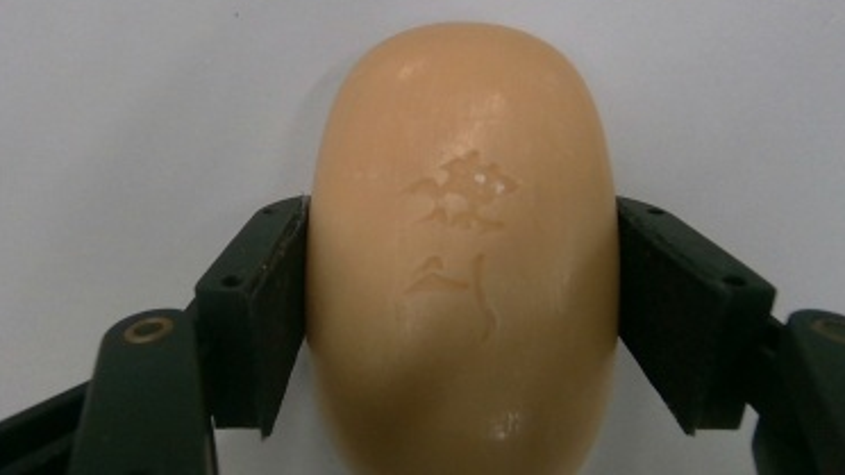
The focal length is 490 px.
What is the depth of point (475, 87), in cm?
8.0
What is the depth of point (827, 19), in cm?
11.3
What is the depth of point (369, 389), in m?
0.076
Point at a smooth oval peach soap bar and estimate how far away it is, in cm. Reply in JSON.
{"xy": [462, 244], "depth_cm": 7.5}
